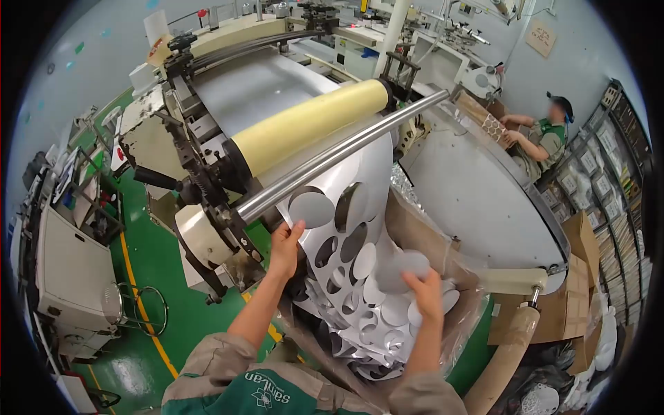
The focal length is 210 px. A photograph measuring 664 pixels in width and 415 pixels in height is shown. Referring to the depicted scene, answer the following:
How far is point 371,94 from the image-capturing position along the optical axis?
42.0 centimetres

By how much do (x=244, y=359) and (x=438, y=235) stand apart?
25.64 inches

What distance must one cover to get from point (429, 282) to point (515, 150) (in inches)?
70.94

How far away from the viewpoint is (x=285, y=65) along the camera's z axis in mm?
614

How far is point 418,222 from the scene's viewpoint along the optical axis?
72.0cm

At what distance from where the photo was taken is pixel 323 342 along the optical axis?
722 millimetres

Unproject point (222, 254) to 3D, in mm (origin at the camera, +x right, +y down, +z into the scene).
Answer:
(-225, 93, 383)

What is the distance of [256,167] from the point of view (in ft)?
1.086

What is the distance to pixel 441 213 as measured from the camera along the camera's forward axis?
2.529ft

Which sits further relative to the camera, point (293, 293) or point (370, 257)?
point (293, 293)

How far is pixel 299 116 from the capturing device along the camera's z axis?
13.76 inches

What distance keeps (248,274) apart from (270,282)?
254 millimetres

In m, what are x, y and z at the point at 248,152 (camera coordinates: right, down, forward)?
(-0.135, -0.090, 0.312)

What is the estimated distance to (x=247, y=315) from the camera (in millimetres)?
321

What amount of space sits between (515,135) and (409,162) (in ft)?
4.019

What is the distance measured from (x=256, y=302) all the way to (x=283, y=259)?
0.307 feet

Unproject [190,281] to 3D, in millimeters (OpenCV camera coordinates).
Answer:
(-739, 375, 874)

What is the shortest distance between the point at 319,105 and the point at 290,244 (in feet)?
0.861

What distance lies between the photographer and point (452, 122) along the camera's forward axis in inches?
21.19
